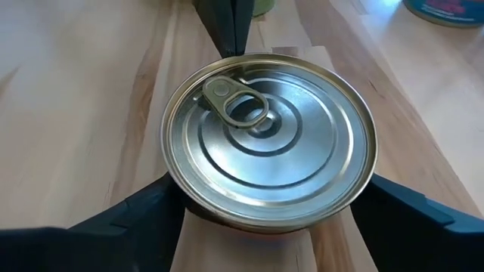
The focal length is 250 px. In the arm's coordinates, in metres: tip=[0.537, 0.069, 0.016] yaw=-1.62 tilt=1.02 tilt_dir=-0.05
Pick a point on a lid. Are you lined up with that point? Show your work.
Lid: pixel (271, 161)
Spot straight below the gripper: (268, 178)
Gap right in the picture ≈ -0.001 m
Gap up in the picture ≈ -0.004 m
Picture right, in the arm's axes = (cos(yaw), sin(yaw)) = (cos(-1.62), sin(-1.62)) = (-0.049, -0.999)
Picture up, in the arm's axes = (-sin(yaw), cos(yaw)) = (0.999, -0.049)
Move = gap right · picture right + gap up · picture up = -0.001 · (-0.049, -0.999) + (-0.004) · (0.999, -0.049) = (-0.004, 0.001) m
New position = tip + move = (0.537, 0.069) + (-0.004, 0.001) = (0.533, 0.070) m
Length of the move = √((-0.004)² + 0.001²) = 0.004 m
Lined up (within 0.02 m)? 0.004 < 0.02, so yes
